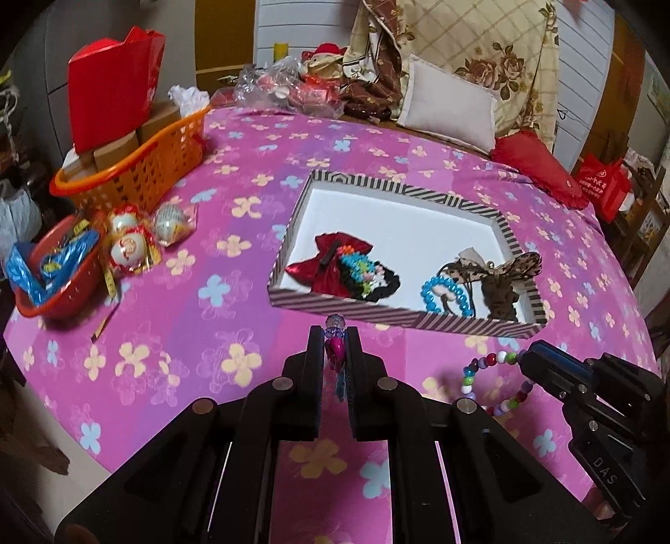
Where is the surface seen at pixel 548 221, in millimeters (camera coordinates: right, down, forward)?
(547, -133, 469)

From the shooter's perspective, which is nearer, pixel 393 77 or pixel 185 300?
pixel 185 300

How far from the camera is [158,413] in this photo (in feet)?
0.563

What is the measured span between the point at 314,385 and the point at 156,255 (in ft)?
1.000

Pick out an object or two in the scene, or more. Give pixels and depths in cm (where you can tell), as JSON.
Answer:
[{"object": "leopard bow", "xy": [502, 272], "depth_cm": 29.0}, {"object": "red bag", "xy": [111, 84]}, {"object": "multicoloured bead bracelet", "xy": [486, 370]}, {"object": "blue bead bracelet", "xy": [444, 295]}, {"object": "orange basket", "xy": [137, 167], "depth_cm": 26.7}, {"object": "red bow", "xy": [330, 263], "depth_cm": 27.8}]

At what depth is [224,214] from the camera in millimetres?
340

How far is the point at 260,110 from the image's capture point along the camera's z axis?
65.8cm

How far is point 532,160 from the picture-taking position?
637 millimetres

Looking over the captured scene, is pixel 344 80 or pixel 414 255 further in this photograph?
pixel 344 80

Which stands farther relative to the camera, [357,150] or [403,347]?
[357,150]

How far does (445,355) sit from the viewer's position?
241 mm

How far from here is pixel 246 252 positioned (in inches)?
11.95

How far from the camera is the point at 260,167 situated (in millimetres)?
443

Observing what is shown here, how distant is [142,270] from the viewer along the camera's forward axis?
0.265 m

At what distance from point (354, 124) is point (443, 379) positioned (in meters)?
0.691

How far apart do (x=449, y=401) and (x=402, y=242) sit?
212mm

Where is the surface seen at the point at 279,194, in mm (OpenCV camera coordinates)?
(-78, -120, 375)

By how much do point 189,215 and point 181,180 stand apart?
153 mm
